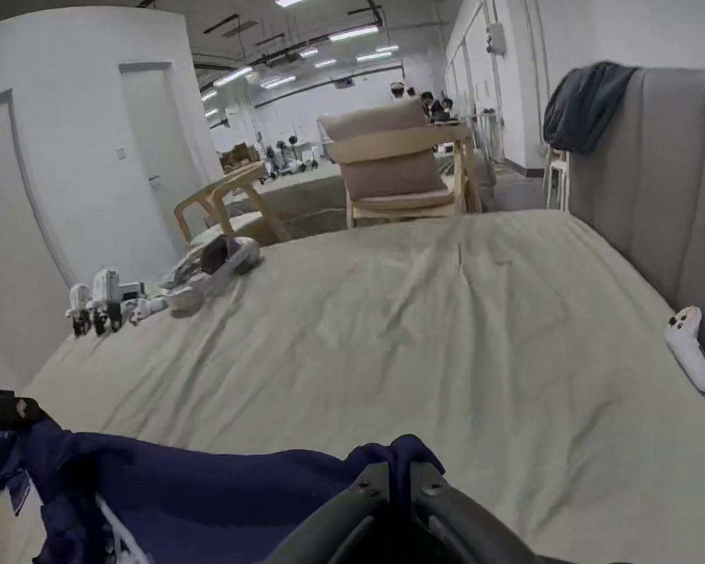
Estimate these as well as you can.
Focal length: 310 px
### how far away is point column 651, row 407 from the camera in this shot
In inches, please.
Around 7.7 inches

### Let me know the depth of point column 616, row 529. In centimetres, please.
Around 12.1 centimetres

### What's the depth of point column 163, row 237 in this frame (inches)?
Around 106.2 inches

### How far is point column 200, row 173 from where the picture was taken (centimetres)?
Around 329.1 centimetres

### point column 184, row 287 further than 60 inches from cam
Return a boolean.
False

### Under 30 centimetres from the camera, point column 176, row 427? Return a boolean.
False

